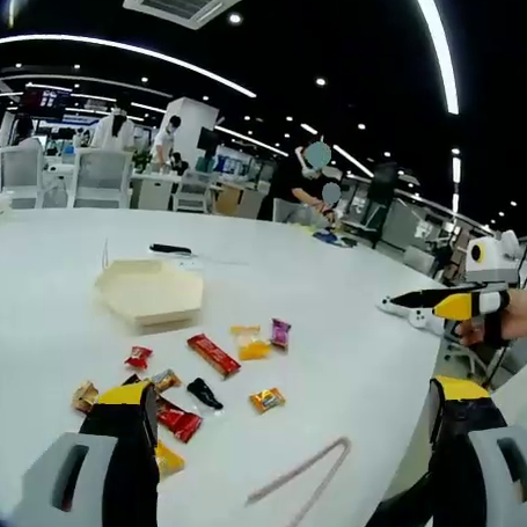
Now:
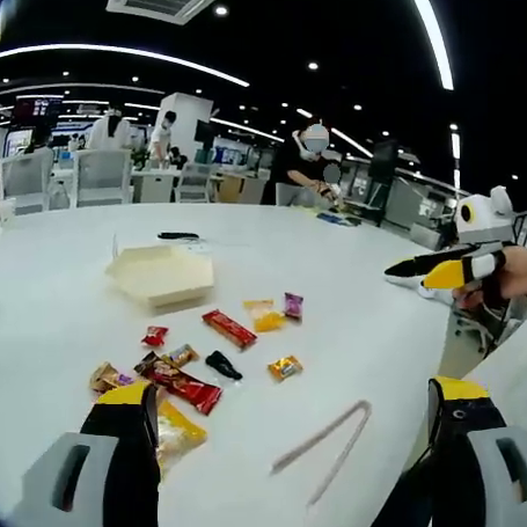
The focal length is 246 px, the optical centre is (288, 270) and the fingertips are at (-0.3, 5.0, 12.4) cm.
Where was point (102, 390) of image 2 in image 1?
[85, 409]
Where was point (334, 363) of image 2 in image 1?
[317, 396]
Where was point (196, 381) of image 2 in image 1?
[176, 409]
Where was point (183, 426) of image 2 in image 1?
[161, 454]
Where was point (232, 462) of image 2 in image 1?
[208, 491]
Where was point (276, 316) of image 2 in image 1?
[262, 345]
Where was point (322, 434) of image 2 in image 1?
[300, 469]
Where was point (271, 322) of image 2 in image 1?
[257, 350]
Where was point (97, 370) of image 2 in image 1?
[80, 389]
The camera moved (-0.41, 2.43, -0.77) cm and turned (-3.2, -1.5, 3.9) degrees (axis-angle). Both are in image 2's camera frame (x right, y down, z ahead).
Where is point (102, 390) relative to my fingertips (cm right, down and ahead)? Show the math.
Same point in image 1: (85, 409)
Lens distortion: too large to triangulate
Depth by eye ≈ 17.0 cm
Right of the camera ≈ -18.5 cm
Down from the camera ≈ 12.0 cm
From the fingertips = (right, down, depth) − fingertips = (-18.5, 12.0, 17.0) − (-0.3, 5.0, 12.4) = (-18.2, 7.0, 4.6) cm
Would the fingertips close on that exact spot? no
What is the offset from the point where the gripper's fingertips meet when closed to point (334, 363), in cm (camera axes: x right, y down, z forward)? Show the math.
Same point in image 1: (317, 396)
Lens distortion: too large to triangulate
Depth by eye ≈ 32.8 cm
Right of the camera ≈ 6.5 cm
Down from the camera ≈ 13.2 cm
From the fingertips = (right, down, depth) − fingertips = (6.5, 13.2, 32.8) − (-0.3, 5.0, 12.4) = (6.8, 8.2, 20.4) cm
Would the fingertips close on that exact spot? no
